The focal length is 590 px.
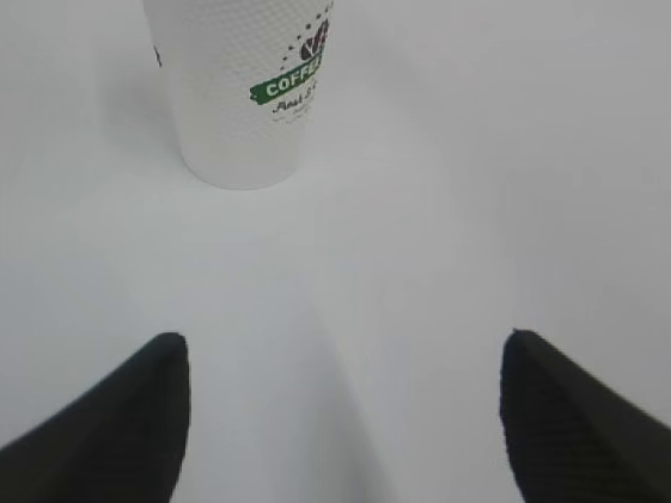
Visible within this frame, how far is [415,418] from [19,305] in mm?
148

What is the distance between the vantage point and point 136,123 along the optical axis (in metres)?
0.290

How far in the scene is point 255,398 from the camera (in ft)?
0.667

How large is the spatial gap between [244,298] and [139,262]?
0.045m

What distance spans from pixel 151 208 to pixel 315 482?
13.5cm

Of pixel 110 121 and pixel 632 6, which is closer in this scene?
pixel 110 121

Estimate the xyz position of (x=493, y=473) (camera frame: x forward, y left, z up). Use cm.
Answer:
(19.5, -5.1, -7.1)

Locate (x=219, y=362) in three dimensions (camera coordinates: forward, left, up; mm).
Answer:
(211, 41, -39)

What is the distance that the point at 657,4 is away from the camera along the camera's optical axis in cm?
44.3

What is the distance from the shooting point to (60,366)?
0.669 ft

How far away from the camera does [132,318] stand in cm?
21.9

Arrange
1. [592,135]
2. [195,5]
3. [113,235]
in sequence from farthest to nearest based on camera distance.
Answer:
[592,135] > [113,235] > [195,5]

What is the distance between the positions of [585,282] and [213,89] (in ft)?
0.565

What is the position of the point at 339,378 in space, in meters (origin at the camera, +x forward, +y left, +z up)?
(0.211, -0.001, -0.045)

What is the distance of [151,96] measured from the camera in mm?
306

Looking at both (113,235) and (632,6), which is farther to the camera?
(632,6)

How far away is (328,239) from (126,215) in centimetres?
8.7

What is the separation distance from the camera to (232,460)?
0.189 metres

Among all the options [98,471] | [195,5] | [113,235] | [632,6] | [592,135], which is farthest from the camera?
[632,6]

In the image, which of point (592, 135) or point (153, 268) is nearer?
point (153, 268)

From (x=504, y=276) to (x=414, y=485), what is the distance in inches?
3.87

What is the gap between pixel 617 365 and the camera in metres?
0.227

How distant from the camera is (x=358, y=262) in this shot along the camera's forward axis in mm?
247
